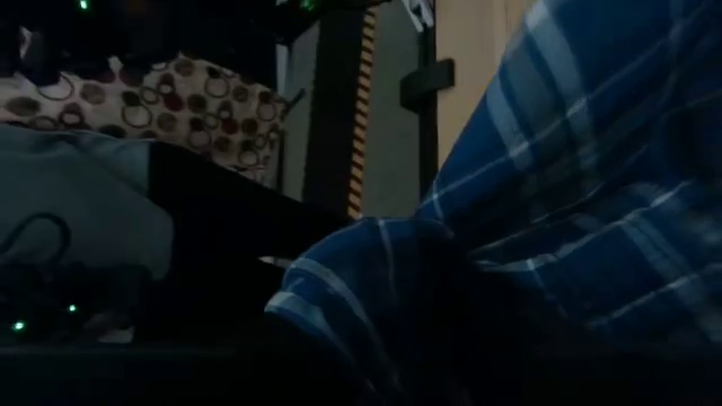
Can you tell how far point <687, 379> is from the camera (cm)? That's 3.6 centimeters.
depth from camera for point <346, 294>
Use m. Roughly 0.084 meters.
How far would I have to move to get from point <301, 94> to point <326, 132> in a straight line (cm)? Roughly 43.9 centimeters.
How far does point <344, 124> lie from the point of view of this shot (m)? Depth: 1.847 meters.
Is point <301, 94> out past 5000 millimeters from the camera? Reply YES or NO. NO
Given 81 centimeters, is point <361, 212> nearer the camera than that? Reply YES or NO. NO
